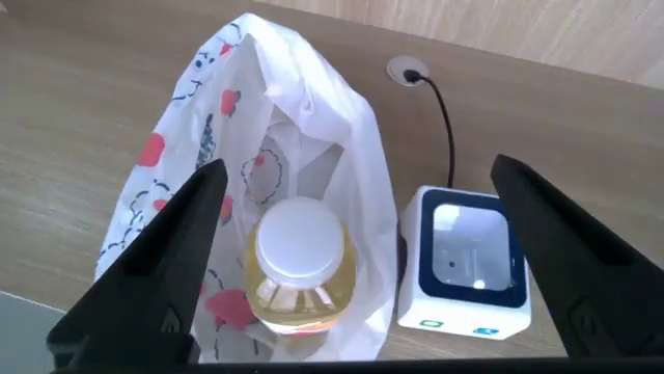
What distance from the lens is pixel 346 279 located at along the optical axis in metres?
0.178

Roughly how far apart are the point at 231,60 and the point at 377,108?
0.202 m

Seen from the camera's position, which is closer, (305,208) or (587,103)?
(305,208)

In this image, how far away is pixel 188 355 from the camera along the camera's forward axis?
6.0 cm

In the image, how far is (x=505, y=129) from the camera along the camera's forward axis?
0.438 meters

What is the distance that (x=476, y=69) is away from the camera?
1.635 feet

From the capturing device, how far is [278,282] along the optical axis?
15.1 centimetres

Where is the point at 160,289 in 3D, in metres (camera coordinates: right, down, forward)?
(-0.036, 0.022, 0.070)

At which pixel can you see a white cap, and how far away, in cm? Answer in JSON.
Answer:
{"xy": [299, 260], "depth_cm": 14.7}

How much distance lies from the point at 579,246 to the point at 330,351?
0.185 metres

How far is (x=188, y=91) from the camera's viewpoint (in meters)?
0.262

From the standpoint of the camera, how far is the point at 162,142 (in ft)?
0.773

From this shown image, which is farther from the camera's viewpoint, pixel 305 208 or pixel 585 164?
pixel 585 164

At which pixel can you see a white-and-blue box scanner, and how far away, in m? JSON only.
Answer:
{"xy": [462, 265], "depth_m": 0.274}

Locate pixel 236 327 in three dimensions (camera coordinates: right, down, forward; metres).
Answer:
(-0.079, 0.120, 0.281)

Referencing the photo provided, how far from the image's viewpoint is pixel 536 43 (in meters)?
0.455

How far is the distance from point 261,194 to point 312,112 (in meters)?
0.102

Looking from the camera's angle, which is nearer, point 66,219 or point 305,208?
point 305,208

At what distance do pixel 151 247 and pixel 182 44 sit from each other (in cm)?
48.3
